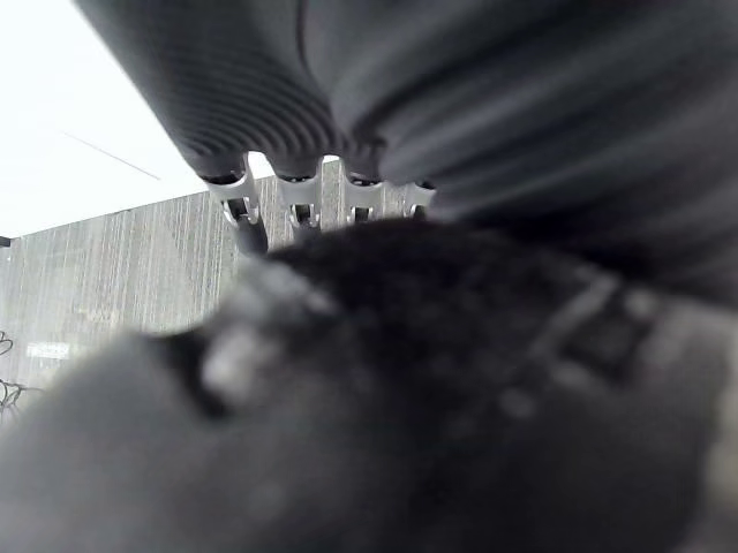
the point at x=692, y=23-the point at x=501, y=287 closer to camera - the point at x=692, y=23
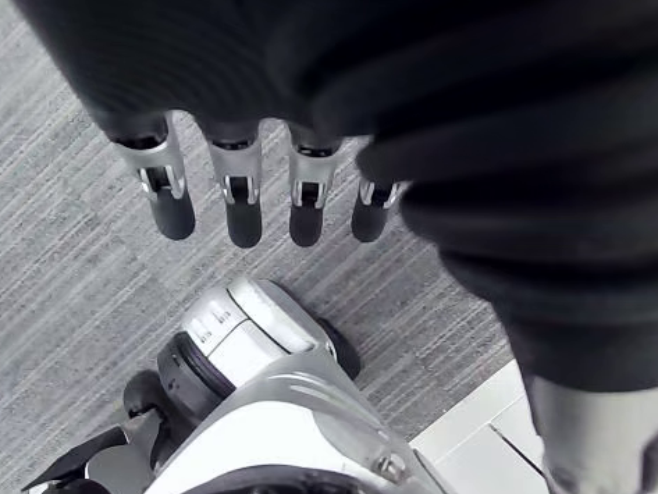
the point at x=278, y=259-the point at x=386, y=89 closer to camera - the point at x=386, y=89
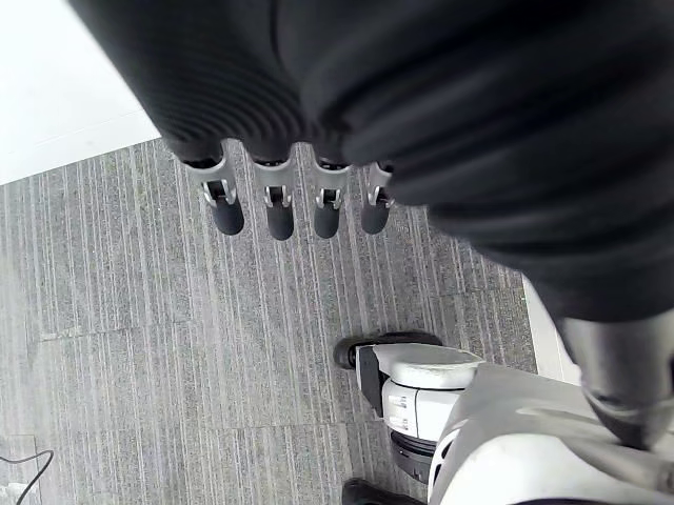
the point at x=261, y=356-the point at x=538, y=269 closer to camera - the point at x=538, y=269
